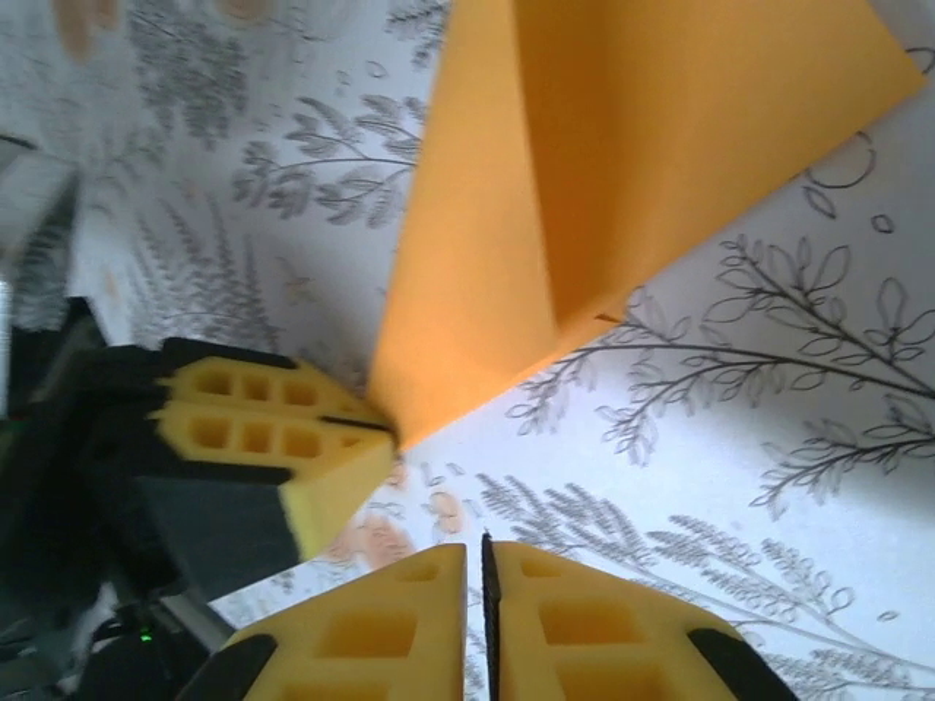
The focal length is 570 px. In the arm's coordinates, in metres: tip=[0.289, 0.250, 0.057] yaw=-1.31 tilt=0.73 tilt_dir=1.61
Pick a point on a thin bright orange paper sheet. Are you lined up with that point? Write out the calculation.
Thin bright orange paper sheet: at (602, 132)
Spot straight below the gripper: (616, 460)
Error right in the picture ~ -0.003 m
Error up in the picture ~ 0.069 m
Picture right, in the arm's axes = (cos(yaw), sin(yaw)) = (cos(-1.31), sin(-1.31)) = (0.258, -0.966)
Picture up, in the arm's axes = (-sin(yaw), cos(yaw)) = (0.966, 0.258)
Move = error right * picture right + error up * picture up = -0.003 * (0.258, -0.966) + 0.069 * (0.966, 0.258) = (0.066, 0.021) m
Target = tip + move = (0.289, 0.250) + (0.066, 0.021) = (0.355, 0.271) m
Distance to move = sqrt(0.066**2 + 0.021**2) = 0.069 m
Lined up (within 0.02 m)? 0.069 >= 0.02, so no
